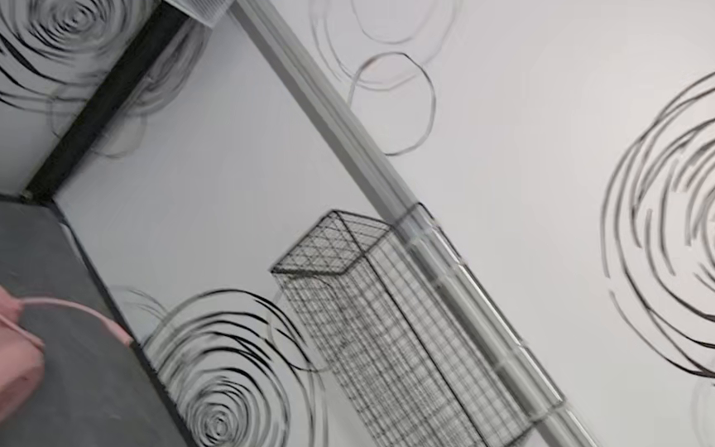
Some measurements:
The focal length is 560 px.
From the viewpoint of this photo, point [592, 220] is 57.8 cm away.
In camera coordinates, point [534, 210] has a depth of 60.7 cm.
For point [587, 67] versus point [64, 58], closer to the camera is point [587, 67].
The straight-line distance between point [393, 151] and point [64, 58] is 44.7 cm.
Seen from the camera, point [199, 230] lies at a depth of 82.7 cm.
Point [393, 151] sits 69.8 cm from the camera.
